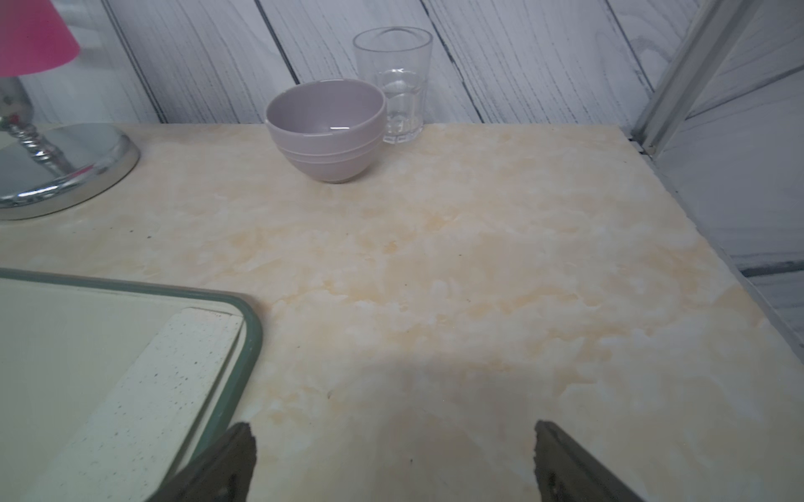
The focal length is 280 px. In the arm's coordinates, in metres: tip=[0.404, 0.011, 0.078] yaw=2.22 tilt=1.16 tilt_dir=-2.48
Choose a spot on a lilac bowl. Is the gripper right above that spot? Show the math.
Lilac bowl: at (325, 119)
Going straight down, the gripper lands at: (403, 454)
Gap right in the picture ≈ -0.094 m
Gap up in the picture ≈ 0.324 m
Picture right, in the arm's axes = (cos(yaw), sin(yaw)) = (cos(2.22), sin(2.22)) = (-0.605, 0.797)
Picture up, in the arm's axes = (-sin(yaw), cos(yaw)) = (-0.797, -0.605)
Move = gap right × picture right + gap up × picture up = -0.094 × (-0.605, 0.797) + 0.324 × (-0.797, -0.605) = (-0.201, -0.271) m
Target = tip + move = (0.404, 0.011) + (-0.201, -0.271) = (0.203, -0.260) m
Length of the move = √((-0.201)² + (-0.271)²) = 0.337 m
Lined up (within 0.02 m)? 0.337 ≥ 0.02, so no
